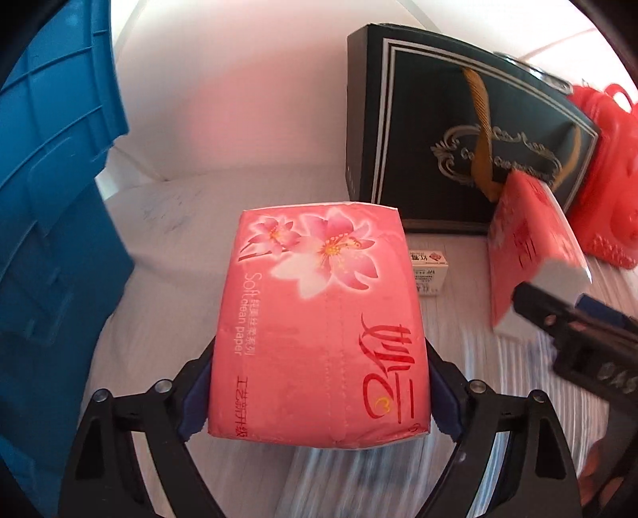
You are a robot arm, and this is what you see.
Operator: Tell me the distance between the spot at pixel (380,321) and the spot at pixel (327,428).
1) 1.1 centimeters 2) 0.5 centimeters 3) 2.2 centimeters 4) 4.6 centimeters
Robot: 4
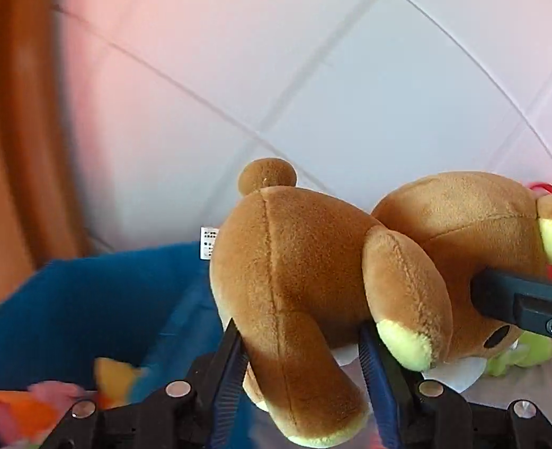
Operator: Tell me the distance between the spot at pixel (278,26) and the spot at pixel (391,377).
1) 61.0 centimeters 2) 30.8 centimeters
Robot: 1
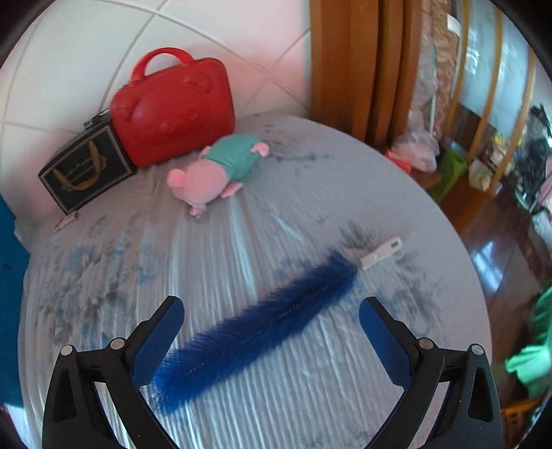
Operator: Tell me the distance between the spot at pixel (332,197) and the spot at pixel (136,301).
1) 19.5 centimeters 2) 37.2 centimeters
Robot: 2
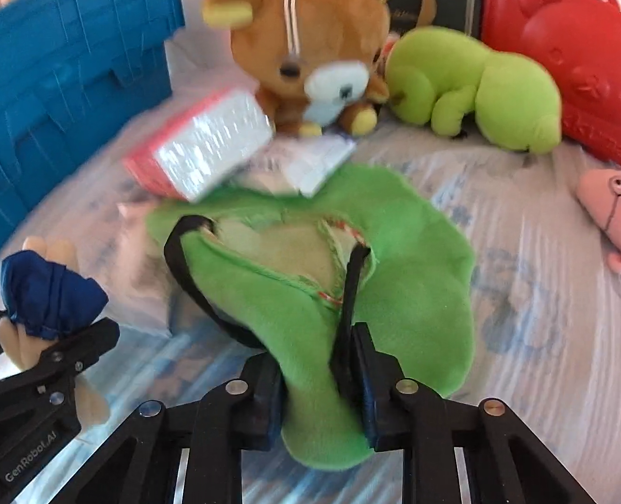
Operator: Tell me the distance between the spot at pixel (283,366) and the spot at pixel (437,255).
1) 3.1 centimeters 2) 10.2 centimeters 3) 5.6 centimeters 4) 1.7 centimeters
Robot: 2
